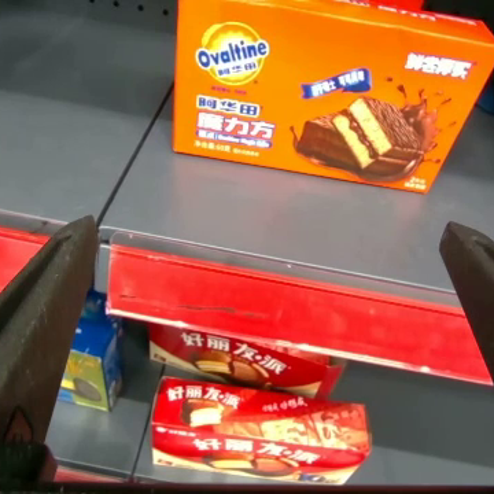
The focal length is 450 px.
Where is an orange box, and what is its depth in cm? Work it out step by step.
Pixel: (332, 95)
Edge pixels: (175, 59), (472, 109)
Size in pixels = sqrt((472 - 175)^2 + (109 - 59)^2) = 301 px
Real size: about 18.0 cm
Distance from the camera = focal length * real size / size in pixels = 450 * 18.0 / 301 = 26.9 cm
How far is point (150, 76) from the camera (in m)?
0.39
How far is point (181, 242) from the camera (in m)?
0.25
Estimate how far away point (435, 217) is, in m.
0.30
